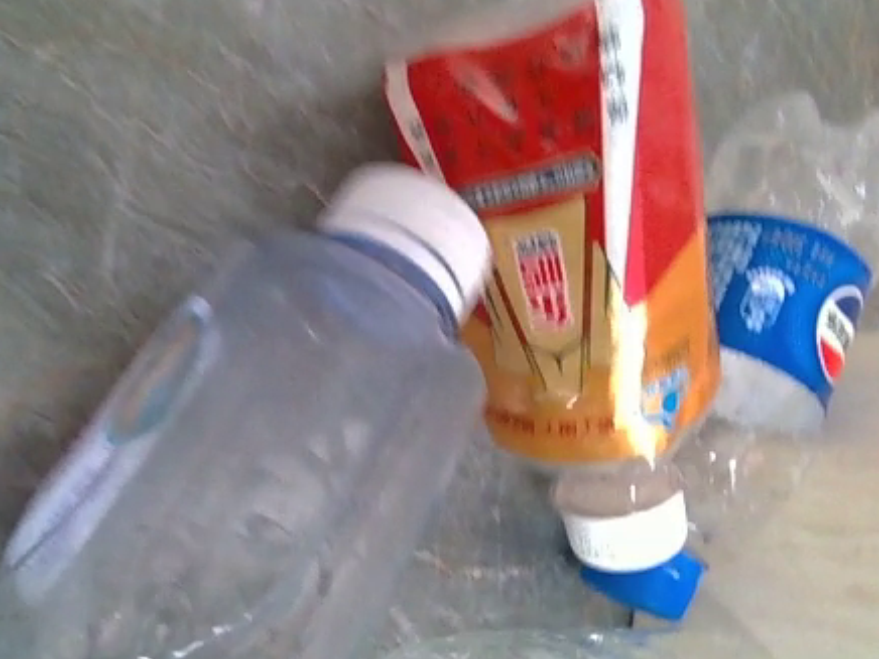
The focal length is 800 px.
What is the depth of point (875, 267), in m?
0.223
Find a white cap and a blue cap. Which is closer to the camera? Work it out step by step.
White cap: pixel (392, 204), depth ~ 14.2 cm
Blue cap: pixel (660, 591), depth ~ 21.2 cm
Compare the depths: 14.2 < 21.2
Closer: white cap
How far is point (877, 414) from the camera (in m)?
0.231
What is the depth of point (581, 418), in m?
0.157
